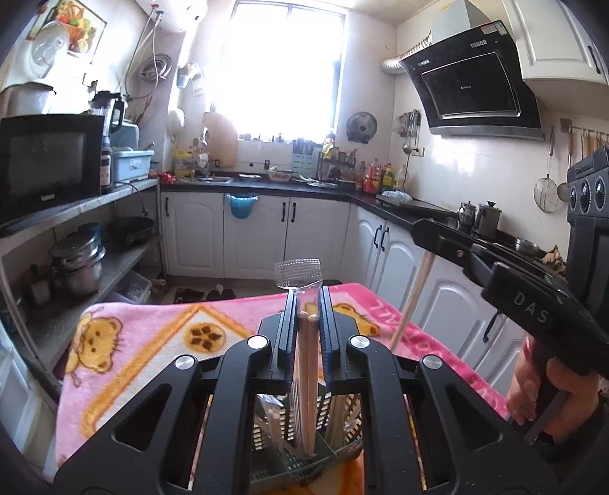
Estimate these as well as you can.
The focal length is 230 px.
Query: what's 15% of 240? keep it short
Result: It's 36
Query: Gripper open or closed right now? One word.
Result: Closed
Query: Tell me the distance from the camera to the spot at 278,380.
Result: approximately 6.8 centimeters
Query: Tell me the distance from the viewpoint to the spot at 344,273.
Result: approximately 162.5 centimeters
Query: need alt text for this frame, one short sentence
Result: A handheld black gripper reaches toward a utensil basket on a pink cartoon blanket in a kitchen.
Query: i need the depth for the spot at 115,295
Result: approximately 80.4 centimeters
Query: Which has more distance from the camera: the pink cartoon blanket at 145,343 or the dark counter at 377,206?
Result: the dark counter
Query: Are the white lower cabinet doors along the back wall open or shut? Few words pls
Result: They're shut
